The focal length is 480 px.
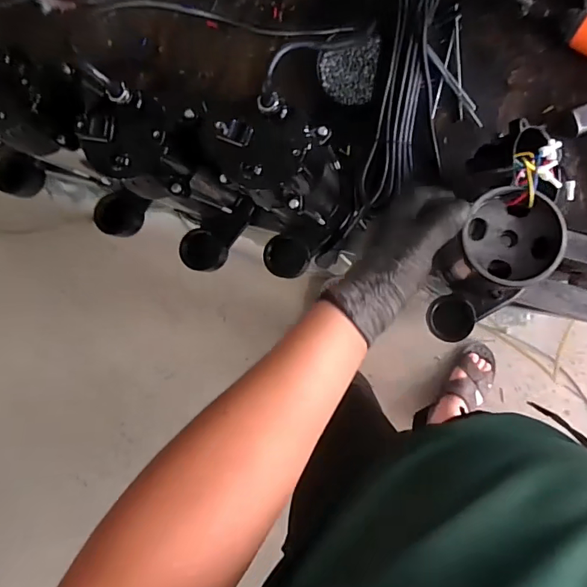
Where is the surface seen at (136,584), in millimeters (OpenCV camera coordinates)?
(-83, 157, 282)

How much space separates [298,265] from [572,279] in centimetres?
41.0

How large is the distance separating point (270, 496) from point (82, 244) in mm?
1903

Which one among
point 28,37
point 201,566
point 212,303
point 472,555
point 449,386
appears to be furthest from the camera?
point 212,303

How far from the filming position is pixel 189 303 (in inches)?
58.96

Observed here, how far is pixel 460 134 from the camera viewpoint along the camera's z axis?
595 mm

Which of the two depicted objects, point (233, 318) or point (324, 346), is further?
point (233, 318)

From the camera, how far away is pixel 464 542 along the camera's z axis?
0.264 meters

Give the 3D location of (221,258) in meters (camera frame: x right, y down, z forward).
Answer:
(-0.092, -0.047, 0.635)

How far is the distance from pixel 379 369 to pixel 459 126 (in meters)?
0.912

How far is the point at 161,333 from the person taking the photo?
151.8 centimetres

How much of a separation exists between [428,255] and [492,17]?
42.4cm

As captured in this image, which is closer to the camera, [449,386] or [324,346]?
[324,346]

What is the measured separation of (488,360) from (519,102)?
2.917 feet

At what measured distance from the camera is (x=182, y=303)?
1.499 meters

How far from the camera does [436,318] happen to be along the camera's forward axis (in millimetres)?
572

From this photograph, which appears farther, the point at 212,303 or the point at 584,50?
the point at 212,303

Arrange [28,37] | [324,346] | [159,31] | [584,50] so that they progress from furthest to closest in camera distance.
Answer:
[28,37] → [159,31] → [584,50] → [324,346]

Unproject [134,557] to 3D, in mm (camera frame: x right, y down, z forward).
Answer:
(-87, 146, 288)

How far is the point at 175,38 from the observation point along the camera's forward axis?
2.187 ft

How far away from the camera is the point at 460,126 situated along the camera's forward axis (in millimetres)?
595

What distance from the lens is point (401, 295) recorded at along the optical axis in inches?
14.86

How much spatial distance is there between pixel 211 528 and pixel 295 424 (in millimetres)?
84
